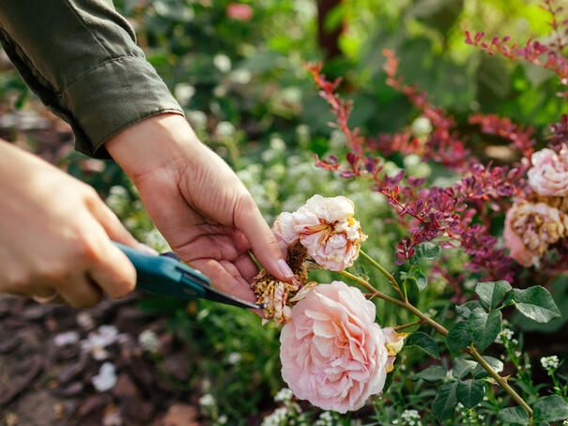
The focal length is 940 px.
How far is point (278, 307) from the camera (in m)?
0.625
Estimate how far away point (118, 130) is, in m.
0.719
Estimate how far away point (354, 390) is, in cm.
62.6
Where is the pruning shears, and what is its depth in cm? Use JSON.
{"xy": [175, 278], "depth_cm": 60.2}
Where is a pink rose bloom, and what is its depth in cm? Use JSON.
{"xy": [334, 348], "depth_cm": 62.1}
